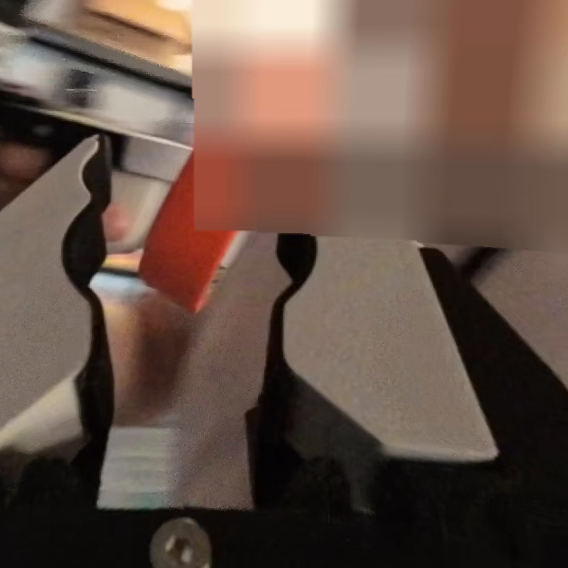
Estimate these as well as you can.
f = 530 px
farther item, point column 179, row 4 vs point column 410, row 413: point column 179, row 4
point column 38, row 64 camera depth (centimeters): 265.0
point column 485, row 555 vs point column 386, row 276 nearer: point column 485, row 555
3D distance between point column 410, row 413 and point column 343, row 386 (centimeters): 0.8
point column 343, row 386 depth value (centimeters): 7.6
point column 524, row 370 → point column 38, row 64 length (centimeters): 320.2
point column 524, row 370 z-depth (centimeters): 8.2
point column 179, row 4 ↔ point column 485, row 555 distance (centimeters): 347.1
